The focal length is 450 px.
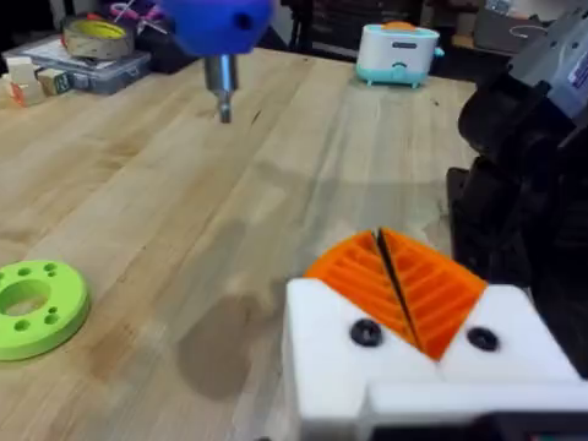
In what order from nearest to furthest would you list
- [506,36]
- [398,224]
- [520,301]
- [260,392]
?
[520,301] < [260,392] < [398,224] < [506,36]

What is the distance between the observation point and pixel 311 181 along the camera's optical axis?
1.767ft

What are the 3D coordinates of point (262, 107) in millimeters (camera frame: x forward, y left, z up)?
(703, 50, 178)

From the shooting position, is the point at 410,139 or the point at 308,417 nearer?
the point at 308,417

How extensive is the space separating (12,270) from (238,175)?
261 mm

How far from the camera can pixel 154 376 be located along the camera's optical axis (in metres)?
0.31

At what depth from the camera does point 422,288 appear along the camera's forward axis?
13.8 centimetres

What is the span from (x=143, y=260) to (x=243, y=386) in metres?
0.16

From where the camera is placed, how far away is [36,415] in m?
0.27

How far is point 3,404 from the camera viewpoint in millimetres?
277

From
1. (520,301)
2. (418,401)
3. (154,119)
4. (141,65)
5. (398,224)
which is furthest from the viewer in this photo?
(141,65)

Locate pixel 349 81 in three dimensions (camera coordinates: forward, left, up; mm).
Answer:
(836, -102, 257)

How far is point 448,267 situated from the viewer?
0.472ft

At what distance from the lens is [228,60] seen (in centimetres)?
15.4

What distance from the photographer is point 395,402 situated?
0.09 m

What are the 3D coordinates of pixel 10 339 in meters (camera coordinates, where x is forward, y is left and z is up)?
(0.294, 0.194, -0.082)

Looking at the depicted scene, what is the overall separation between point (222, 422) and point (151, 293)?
129 millimetres

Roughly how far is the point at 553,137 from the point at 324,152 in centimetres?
27.3

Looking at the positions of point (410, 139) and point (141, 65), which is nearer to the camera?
point (410, 139)

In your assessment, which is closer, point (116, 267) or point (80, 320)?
point (80, 320)

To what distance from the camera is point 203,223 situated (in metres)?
0.45

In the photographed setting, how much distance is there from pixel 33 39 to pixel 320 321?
8.668 feet

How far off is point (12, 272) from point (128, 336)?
0.356 ft
